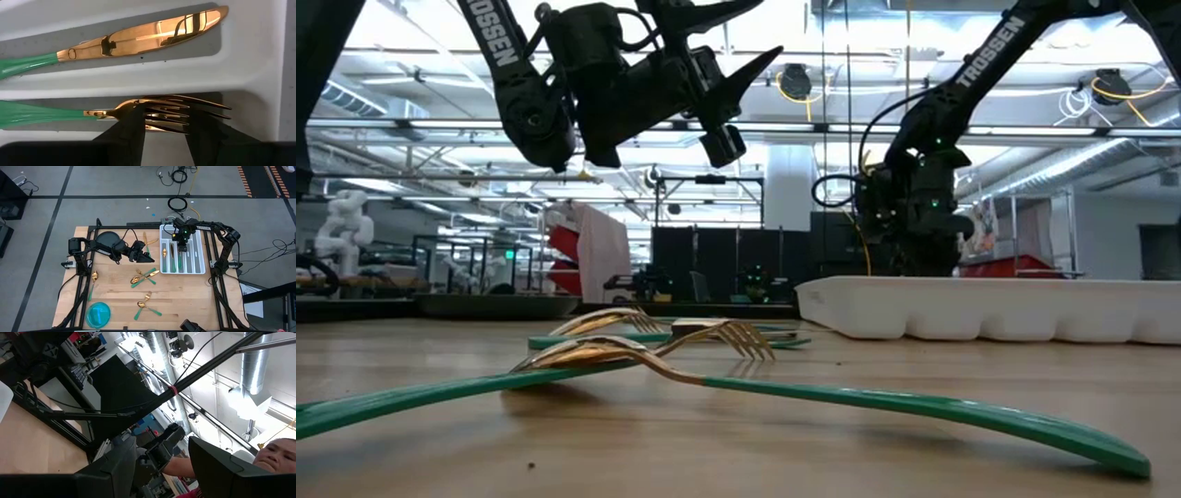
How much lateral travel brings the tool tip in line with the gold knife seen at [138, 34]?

Left: 1.7 centimetres

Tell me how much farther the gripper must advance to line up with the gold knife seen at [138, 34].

Around 0.7 centimetres

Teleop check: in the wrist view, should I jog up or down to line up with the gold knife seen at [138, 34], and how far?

Up: 5.2 centimetres

